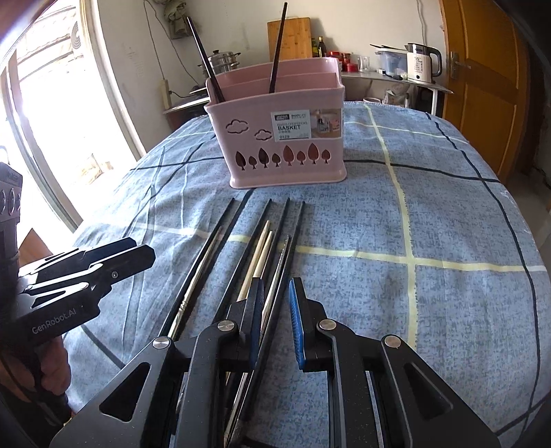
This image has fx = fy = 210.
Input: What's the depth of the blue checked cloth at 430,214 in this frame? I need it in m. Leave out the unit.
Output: 0.17
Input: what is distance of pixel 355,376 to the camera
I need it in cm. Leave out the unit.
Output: 5
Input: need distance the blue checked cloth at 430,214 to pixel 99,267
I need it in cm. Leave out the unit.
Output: 28
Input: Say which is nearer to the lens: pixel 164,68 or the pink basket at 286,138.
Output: pink basket at 286,138
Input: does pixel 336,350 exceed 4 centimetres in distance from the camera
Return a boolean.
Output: True
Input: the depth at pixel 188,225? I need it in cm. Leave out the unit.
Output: 22
